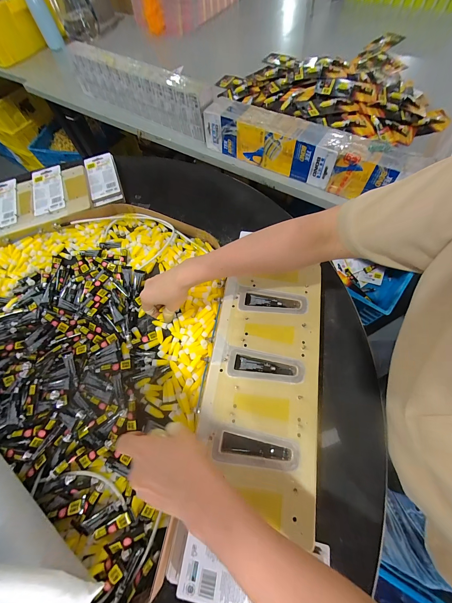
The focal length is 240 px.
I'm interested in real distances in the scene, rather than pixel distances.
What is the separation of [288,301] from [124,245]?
0.374 m

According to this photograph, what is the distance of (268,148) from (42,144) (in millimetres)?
1788

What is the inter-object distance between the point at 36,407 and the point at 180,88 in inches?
29.59

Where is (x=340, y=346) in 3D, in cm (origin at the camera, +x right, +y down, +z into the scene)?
(19.4, 7.7, 40.7)

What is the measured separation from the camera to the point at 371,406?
362mm

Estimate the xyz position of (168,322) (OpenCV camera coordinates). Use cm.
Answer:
(-10.6, 3.9, 44.1)

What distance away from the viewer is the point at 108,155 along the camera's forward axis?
0.655 meters

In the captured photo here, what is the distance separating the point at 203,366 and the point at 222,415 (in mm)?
85

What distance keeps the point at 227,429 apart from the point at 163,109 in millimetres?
823

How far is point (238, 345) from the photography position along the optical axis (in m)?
0.386

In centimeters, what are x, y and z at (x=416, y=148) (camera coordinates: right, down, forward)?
(51.1, -41.2, 64.5)

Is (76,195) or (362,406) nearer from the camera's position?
(362,406)

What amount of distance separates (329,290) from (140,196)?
0.499m

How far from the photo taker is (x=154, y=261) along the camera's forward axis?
0.508m

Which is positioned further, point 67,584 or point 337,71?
point 337,71

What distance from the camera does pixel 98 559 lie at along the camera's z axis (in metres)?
0.313

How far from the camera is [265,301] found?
0.414 m

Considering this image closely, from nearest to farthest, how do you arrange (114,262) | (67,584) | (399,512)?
1. (67,584)
2. (399,512)
3. (114,262)

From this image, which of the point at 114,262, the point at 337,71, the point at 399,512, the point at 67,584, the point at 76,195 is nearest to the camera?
the point at 67,584

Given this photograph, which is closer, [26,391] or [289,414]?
[289,414]

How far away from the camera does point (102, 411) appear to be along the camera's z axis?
39.0 centimetres

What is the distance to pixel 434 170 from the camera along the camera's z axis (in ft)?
0.709

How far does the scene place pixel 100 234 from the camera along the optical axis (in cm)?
55.3
